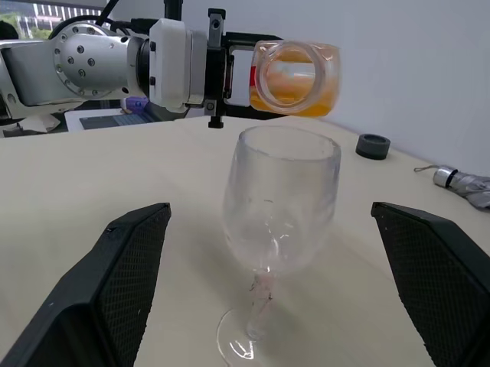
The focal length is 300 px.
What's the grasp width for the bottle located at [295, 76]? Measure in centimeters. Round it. Around 6 cm.
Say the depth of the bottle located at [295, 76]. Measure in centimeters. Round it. Around 20 cm.
